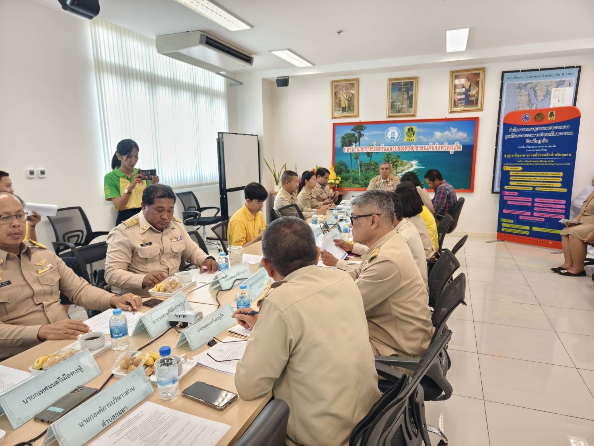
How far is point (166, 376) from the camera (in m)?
1.24
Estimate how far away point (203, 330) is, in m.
1.64
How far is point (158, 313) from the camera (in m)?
1.72
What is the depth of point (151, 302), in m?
2.04
